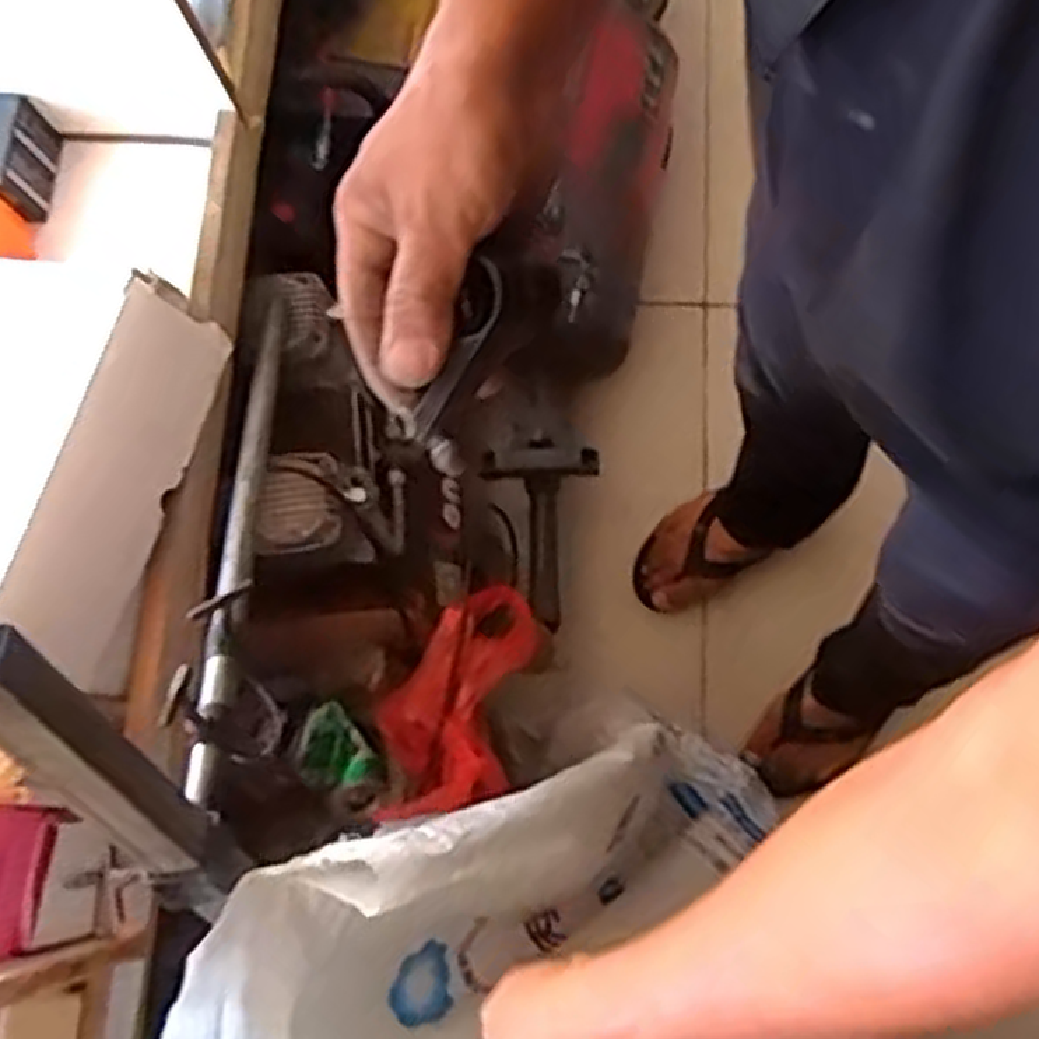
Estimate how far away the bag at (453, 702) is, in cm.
97.7
